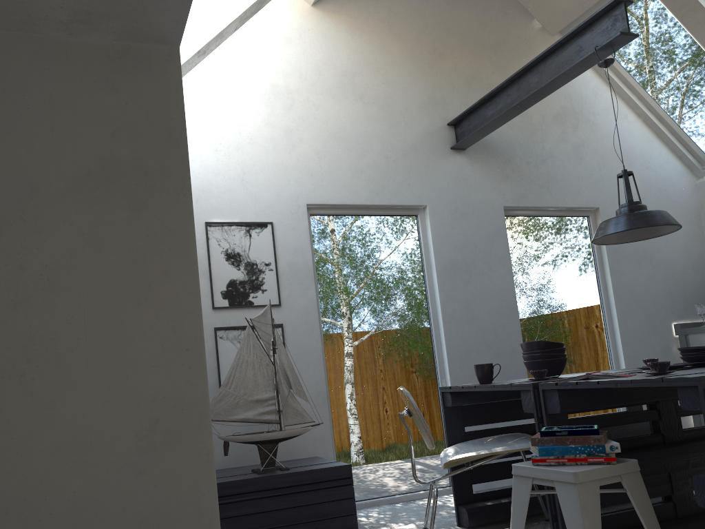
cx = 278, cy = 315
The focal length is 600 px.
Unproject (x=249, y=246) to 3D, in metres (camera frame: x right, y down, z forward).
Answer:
(-0.19, -0.46, 4.05)

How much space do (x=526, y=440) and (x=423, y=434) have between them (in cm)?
51

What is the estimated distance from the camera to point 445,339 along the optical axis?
444cm

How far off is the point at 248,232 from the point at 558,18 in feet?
11.0

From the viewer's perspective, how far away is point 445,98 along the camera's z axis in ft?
15.5

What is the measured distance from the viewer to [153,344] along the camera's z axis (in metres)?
2.00

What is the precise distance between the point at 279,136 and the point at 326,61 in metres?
0.74

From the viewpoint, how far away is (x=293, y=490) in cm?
328

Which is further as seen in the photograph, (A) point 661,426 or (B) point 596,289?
(B) point 596,289

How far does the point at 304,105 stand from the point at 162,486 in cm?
322

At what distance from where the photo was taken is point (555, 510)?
273 cm

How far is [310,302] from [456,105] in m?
2.07

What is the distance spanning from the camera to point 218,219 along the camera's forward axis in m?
4.02

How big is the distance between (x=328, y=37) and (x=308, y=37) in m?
0.16

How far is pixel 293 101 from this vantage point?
14.2ft

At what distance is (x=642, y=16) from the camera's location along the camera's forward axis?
480 cm

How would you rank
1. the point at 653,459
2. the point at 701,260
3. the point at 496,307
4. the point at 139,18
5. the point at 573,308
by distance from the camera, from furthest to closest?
the point at 701,260
the point at 573,308
the point at 496,307
the point at 653,459
the point at 139,18

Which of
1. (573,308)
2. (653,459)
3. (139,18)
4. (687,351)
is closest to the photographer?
(139,18)

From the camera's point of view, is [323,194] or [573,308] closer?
[323,194]

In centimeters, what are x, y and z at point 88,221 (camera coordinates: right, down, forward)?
(-62, -31, 199)

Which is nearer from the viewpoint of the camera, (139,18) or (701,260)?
(139,18)

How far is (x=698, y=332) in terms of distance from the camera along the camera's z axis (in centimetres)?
495

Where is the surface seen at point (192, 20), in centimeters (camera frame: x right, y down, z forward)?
(-42, -151, 307)
